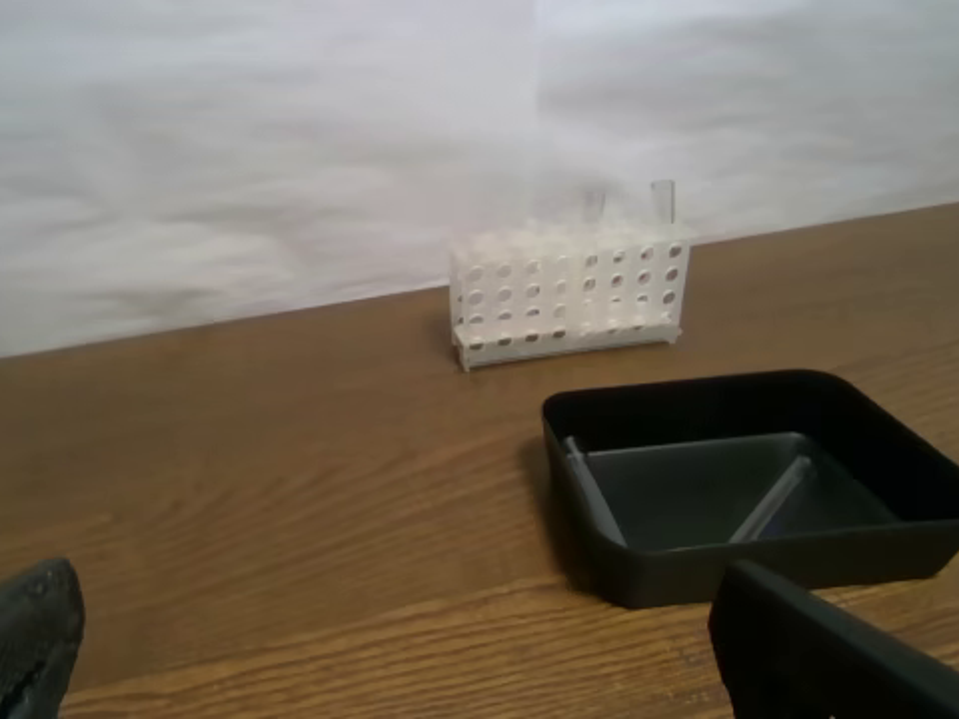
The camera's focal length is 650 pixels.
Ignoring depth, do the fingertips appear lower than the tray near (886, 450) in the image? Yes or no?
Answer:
Yes
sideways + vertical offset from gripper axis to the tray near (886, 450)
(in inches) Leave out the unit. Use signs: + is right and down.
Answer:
[+10.3, +4.9]
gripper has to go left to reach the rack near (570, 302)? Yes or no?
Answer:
No
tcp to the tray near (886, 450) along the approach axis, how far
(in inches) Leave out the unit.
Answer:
9.0
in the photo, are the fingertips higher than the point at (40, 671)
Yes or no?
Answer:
Yes
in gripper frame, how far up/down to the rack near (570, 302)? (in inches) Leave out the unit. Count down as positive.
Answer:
+4.1
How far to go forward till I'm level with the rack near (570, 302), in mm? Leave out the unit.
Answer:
397
